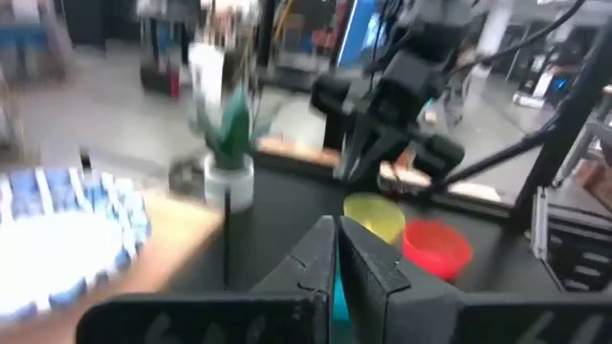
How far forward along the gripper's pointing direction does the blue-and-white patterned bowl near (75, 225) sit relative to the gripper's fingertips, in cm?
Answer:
Approx. 18.5 centimetres.
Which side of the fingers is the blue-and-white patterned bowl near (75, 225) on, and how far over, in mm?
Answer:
255 millimetres to the left.
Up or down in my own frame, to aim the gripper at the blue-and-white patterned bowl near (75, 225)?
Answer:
Down.
